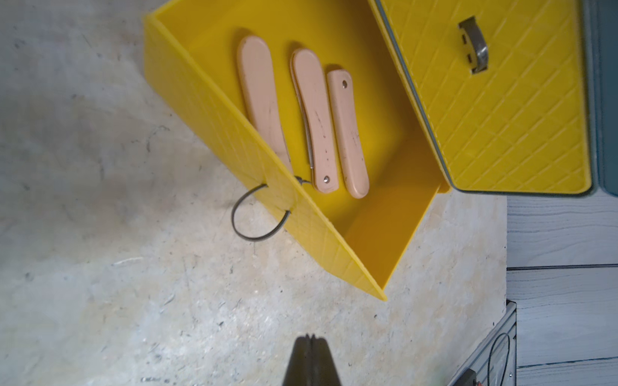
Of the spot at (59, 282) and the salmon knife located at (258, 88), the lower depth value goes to the spot at (59, 282).
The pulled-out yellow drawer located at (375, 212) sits 23.5 cm from the camera.
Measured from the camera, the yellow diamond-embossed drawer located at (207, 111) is 11.8 cm away.
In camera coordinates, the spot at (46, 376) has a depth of 11.8 cm.
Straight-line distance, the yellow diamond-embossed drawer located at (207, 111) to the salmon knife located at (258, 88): 6.0 cm.
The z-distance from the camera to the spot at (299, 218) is 15.3 cm.
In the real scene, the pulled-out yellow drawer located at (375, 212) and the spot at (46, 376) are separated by 23.4 cm, point to point.
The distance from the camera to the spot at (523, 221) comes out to 49.8 cm.
